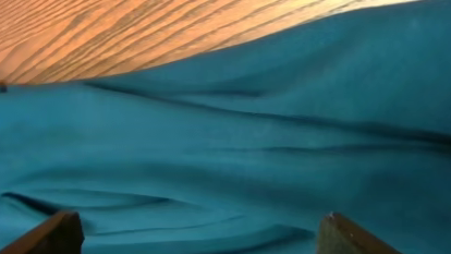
Operator: would 4.1 centimetres of forward travel leave the gripper short of the fabric near column 367, row 117
Robot: yes
Operator: How far sideways must you move the gripper to be aligned with the fabric near column 367, row 117? Spell it out.
Robot: right nine centimetres
